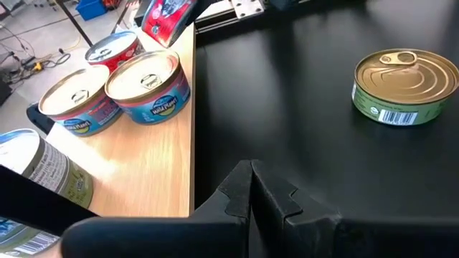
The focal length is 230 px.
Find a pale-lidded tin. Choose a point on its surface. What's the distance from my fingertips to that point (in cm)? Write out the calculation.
Where the fingertips would meet: pixel (252, 172), depth ≈ 11.0 cm
Pale-lidded tin: pixel (147, 87), depth ≈ 22.4 cm
Forward = object depth − fingertip depth = 22.4 − 11.0 = 11.4 cm
Right of the fingertips ≈ -9.1 cm
Down from the fingertips ≈ -6.2 cm
Total distance = √(forward² + right² + down²) = √(11.4² + (-9.1)² + (-6.2)²) = 15.8 cm
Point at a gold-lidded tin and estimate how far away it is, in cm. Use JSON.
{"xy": [405, 78], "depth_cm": 21.6}
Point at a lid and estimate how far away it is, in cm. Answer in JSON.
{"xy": [77, 88], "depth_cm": 26.0}
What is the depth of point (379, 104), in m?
0.213
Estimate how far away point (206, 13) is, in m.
0.480
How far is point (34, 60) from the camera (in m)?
3.040
